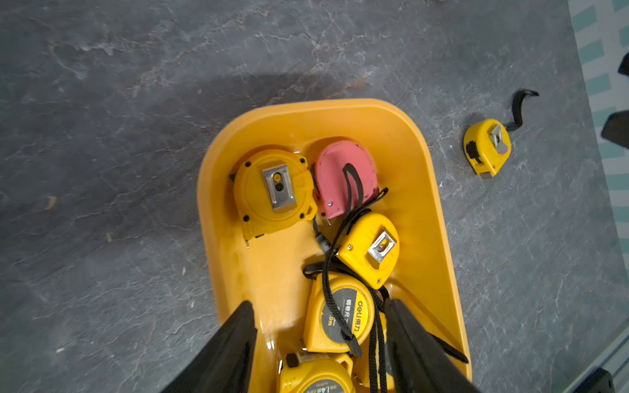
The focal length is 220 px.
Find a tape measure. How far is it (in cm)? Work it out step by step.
Position in the image: (274, 186)
Opposite edges: (260, 151), (284, 228)
Apparent size = sqrt((284 - 260)**2 + (228 - 151)**2) = 81 px
Real size ~ 5.7 cm
Depth = focal length * real size / apparent size = 220 * 5.7 / 81 = 15.5 cm
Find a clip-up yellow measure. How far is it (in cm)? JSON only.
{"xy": [486, 141], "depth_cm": 25.7}
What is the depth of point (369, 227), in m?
0.188
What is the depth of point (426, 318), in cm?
19.4
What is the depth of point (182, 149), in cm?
17.3
